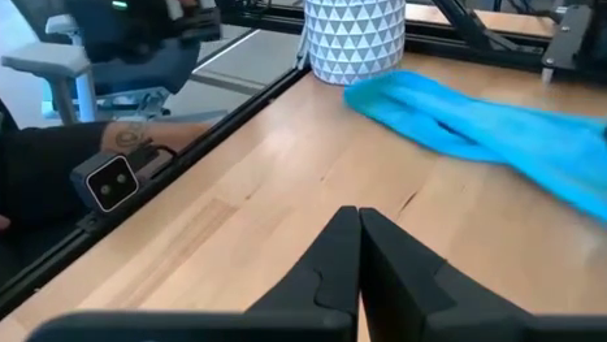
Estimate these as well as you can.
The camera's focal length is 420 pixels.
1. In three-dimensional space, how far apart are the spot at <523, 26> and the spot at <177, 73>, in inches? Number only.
51.6
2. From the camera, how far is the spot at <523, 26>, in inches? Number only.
25.5
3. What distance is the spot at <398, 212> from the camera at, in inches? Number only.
14.9
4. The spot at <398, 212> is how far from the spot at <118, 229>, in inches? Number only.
10.3
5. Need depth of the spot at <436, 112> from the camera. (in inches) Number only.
18.4
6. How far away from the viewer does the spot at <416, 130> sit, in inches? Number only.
18.3
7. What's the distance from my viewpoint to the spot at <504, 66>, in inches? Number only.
22.3
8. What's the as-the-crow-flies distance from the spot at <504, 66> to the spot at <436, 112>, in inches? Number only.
7.0
